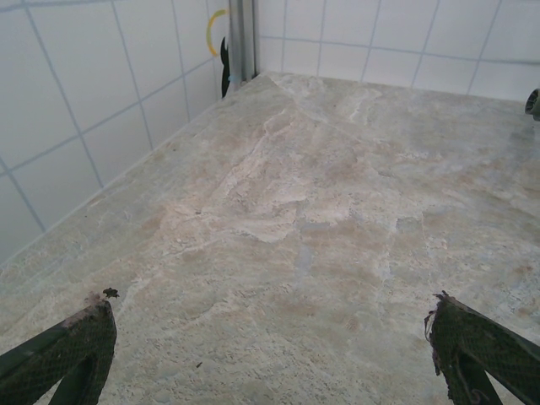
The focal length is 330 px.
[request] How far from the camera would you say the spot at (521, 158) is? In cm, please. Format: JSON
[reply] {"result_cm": 30.4}
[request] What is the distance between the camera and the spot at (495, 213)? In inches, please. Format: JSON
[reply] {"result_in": 9.6}
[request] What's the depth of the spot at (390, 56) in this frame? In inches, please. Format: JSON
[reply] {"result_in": 18.7}
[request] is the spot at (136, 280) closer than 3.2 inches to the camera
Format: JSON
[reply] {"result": false}
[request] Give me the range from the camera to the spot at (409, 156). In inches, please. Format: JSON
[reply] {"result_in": 12.1}
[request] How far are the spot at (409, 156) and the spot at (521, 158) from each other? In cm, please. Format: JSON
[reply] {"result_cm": 10.3}
